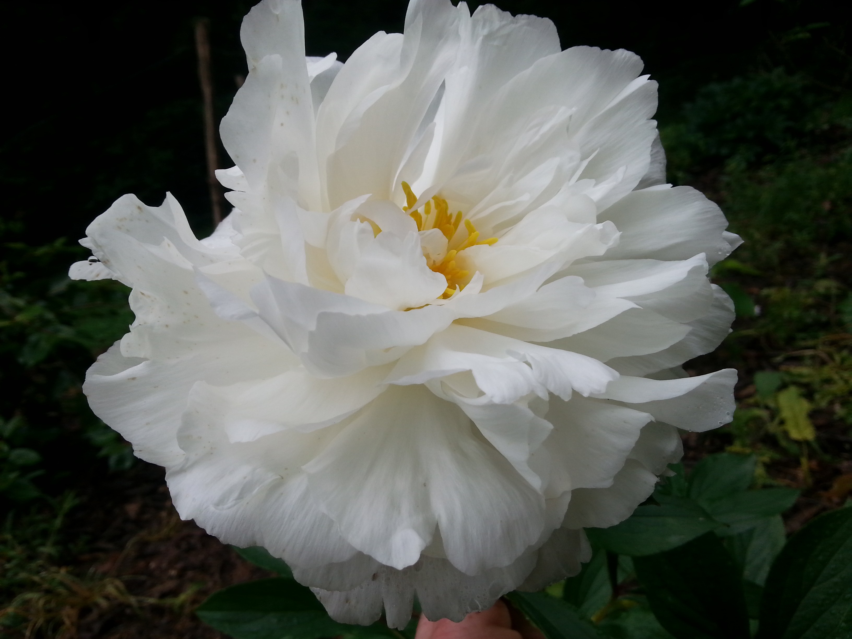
<question>The yellowing leaf located at [795, 414] and the white petal located at [296, 401]: which of them is farther from the lens?</question>
<answer>The yellowing leaf</answer>
<question>how far is the yellowing leaf located at [795, 414] from the white petal located at [296, 401] in real life</question>
<answer>Around 45.3 cm</answer>
<question>Looking at this photo, what's the depth of the green leaf located at [656, 527]?</question>
<answer>Around 23.6 cm</answer>
